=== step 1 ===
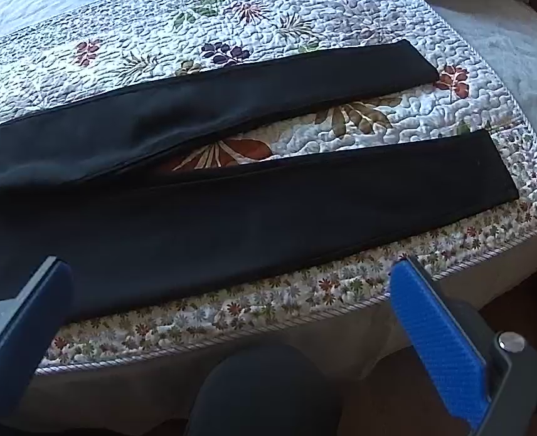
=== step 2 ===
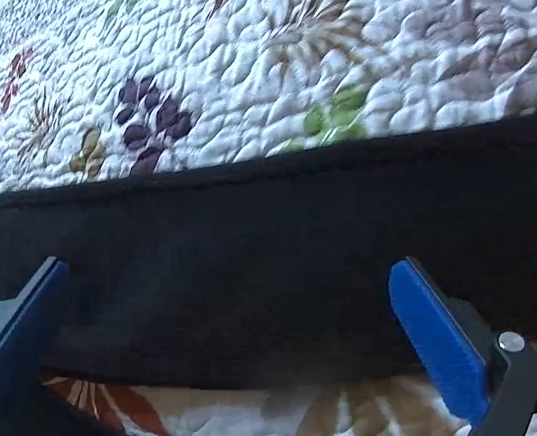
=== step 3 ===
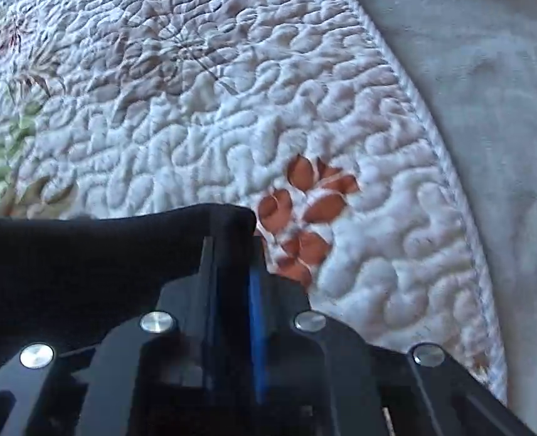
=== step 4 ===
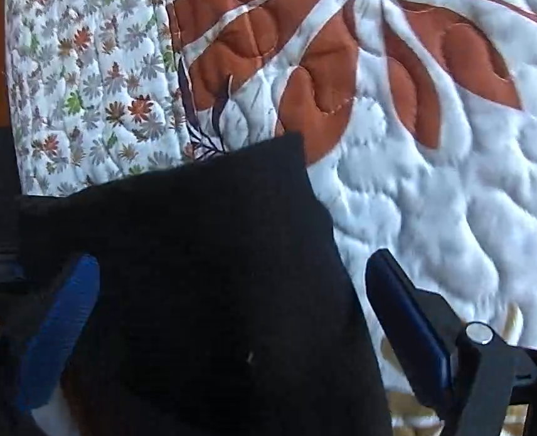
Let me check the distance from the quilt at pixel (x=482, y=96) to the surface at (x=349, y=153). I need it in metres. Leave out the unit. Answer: 0.051
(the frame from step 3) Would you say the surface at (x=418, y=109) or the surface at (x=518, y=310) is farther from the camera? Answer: surface at (x=418, y=109)
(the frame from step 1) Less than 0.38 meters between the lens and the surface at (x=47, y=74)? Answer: no
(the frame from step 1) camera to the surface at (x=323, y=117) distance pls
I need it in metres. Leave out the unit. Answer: 0.496
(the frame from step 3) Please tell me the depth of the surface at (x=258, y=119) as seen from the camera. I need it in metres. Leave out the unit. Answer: 0.230
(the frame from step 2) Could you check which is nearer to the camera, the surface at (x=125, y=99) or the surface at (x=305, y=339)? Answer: surface at (x=305, y=339)
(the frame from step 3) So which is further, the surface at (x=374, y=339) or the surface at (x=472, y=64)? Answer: surface at (x=472, y=64)
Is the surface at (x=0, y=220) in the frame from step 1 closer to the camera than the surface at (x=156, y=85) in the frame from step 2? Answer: no
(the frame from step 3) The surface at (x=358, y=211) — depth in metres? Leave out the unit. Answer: 0.198
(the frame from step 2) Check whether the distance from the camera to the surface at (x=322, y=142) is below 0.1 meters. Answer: no
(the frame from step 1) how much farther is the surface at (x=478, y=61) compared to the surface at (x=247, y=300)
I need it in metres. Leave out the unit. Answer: 0.157
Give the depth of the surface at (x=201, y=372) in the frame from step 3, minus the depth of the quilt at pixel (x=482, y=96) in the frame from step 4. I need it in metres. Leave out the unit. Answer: -0.037
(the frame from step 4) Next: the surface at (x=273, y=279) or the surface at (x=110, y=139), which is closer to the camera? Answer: surface at (x=273, y=279)
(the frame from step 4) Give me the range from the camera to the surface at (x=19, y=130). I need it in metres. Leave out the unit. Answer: 0.210
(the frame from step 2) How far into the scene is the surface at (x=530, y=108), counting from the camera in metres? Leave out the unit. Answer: 0.158
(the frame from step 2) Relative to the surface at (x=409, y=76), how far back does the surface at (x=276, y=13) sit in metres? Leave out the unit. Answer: 0.040
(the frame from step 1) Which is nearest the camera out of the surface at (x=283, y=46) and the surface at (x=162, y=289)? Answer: surface at (x=162, y=289)
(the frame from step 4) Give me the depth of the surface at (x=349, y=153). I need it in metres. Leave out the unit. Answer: 0.130
